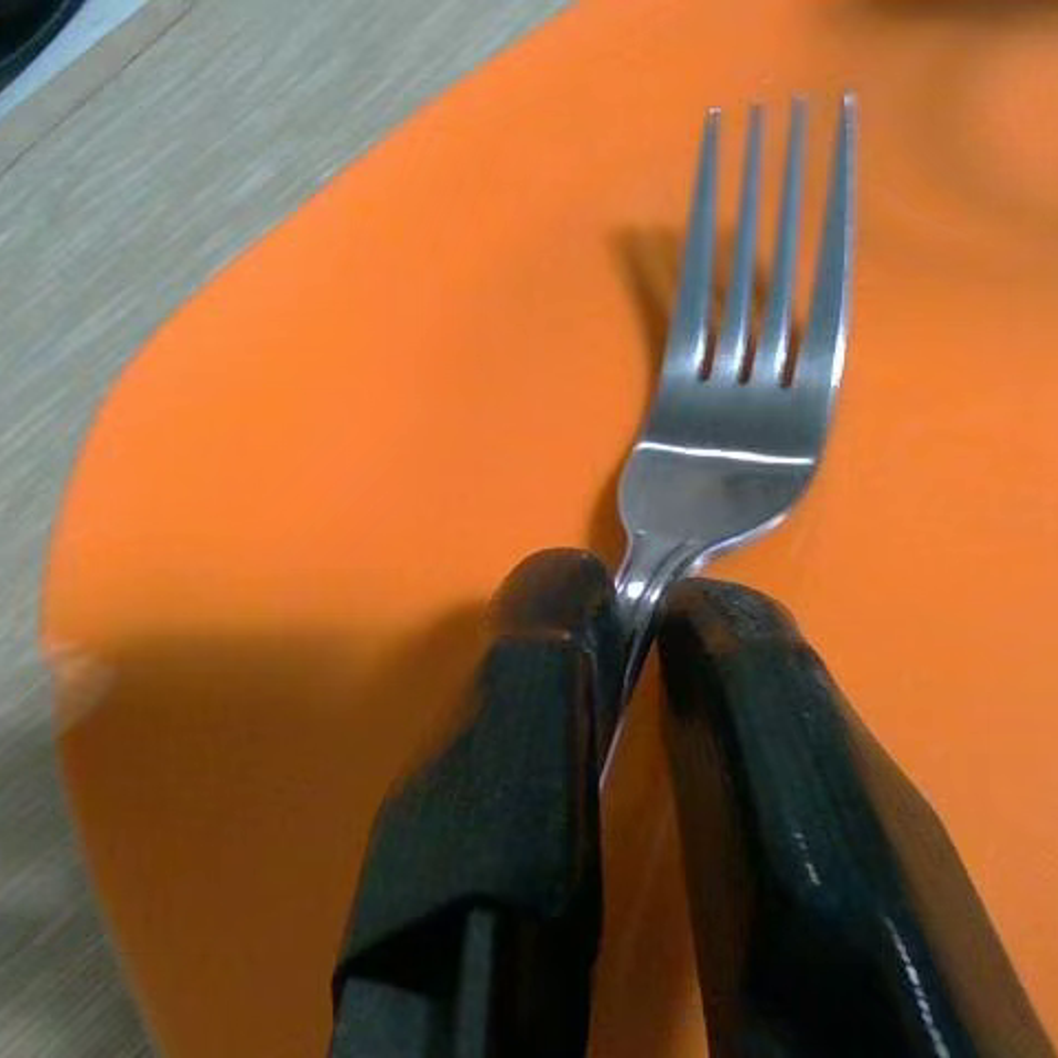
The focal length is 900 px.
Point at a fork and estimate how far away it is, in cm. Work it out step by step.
Pixel: (728, 450)
Opposite edges: (660, 386), (827, 426)
Apparent span = √((827 - 660)² + (426 - 386)²) = 172 px
Physical span ≈ 2.5 cm
Distance = focal length · physical span / apparent span = 900 · 2.5 / 172 = 13.1 cm
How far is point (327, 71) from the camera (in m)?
0.23
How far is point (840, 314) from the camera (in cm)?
12.7
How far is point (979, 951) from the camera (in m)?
0.06
